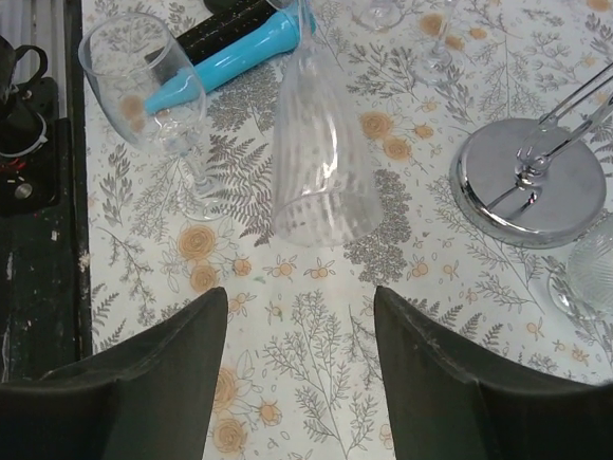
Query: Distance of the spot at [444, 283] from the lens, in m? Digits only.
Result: 0.392
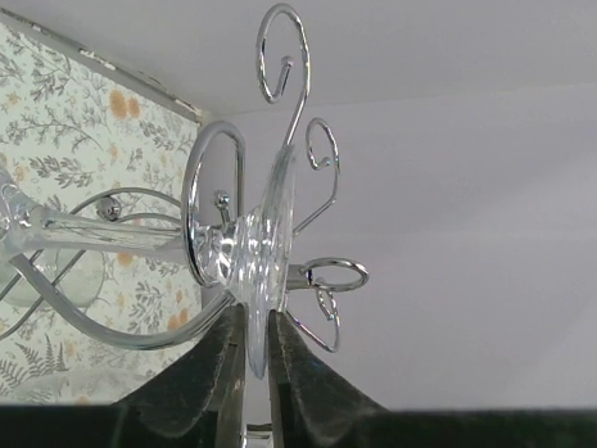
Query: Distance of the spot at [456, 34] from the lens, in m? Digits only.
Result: 0.653
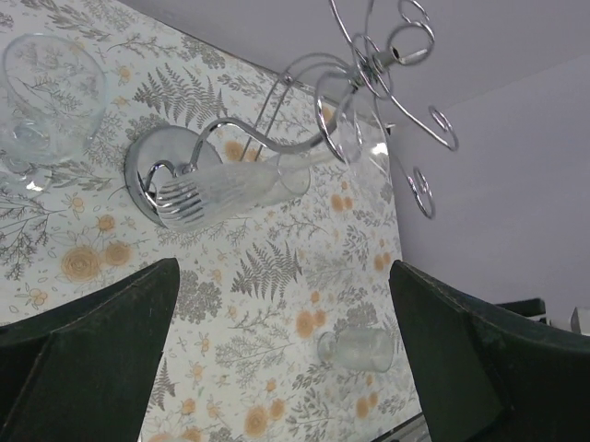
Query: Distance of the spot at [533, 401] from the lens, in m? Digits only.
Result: 0.063
